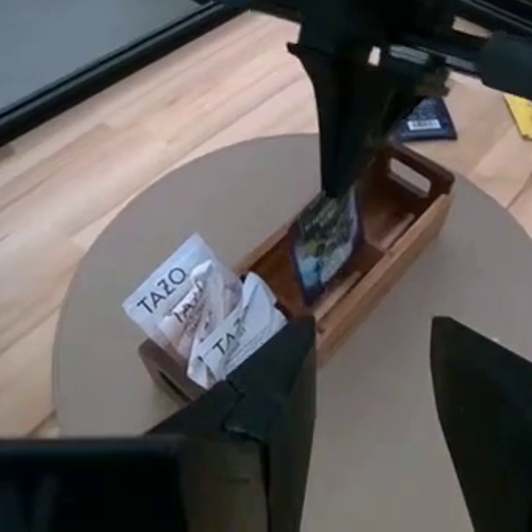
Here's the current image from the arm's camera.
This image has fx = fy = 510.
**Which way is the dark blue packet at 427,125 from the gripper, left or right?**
right

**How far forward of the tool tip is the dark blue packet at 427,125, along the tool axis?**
0.420 meters along the approach axis.

